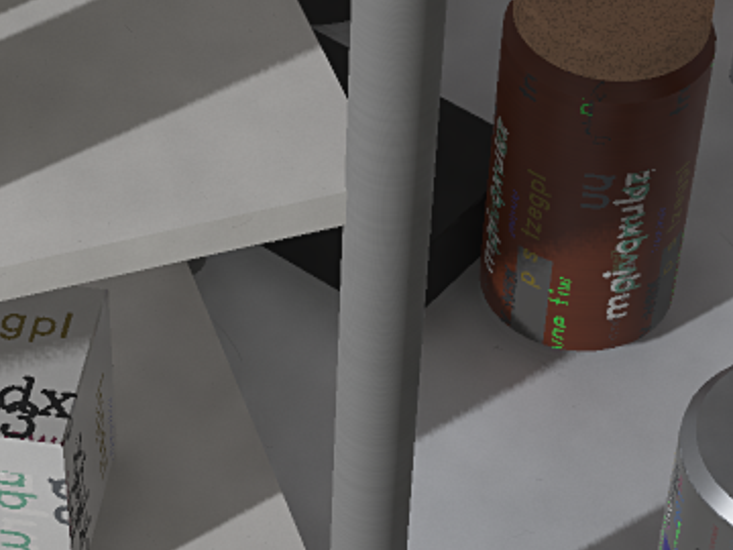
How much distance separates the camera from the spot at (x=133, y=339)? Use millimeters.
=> 871 millimetres
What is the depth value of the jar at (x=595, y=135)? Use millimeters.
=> 809 millimetres
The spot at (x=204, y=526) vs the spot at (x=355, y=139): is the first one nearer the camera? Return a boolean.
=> false
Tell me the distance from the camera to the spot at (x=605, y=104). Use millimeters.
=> 799 millimetres
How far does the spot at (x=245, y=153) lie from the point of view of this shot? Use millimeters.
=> 629 millimetres
